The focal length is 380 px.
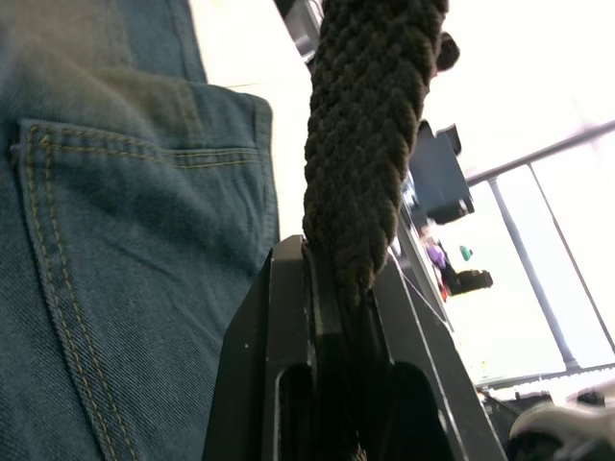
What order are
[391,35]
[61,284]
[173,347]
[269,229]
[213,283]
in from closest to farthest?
1. [391,35]
2. [61,284]
3. [173,347]
4. [213,283]
5. [269,229]

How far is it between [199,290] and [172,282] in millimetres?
19

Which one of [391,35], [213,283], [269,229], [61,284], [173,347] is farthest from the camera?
[269,229]

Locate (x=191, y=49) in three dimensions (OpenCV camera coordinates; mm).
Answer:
(-79, -127, 263)

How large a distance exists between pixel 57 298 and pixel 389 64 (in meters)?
0.134

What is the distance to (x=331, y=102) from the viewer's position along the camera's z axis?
73 millimetres

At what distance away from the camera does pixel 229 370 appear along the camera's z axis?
0.060m

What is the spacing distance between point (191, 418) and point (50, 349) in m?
0.066

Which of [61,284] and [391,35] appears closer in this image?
[391,35]

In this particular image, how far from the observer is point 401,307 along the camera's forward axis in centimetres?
6.1

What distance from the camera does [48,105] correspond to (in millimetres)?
152

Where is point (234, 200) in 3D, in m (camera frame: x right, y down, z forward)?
(-0.047, -0.020, 0.252)

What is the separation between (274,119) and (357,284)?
345mm

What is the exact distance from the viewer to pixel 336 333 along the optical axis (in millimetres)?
60

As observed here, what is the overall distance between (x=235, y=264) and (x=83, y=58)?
0.437 ft

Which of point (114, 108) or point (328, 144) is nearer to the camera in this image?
point (328, 144)

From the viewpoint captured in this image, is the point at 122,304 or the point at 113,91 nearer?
the point at 122,304

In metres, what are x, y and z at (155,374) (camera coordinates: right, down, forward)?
(-0.062, 0.059, 0.155)

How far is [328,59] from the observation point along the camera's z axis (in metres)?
0.075

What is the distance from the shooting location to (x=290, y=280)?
67 millimetres

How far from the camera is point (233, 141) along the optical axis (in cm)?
26.0

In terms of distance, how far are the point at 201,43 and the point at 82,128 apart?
0.182 metres

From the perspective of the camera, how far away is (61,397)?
0.123 meters
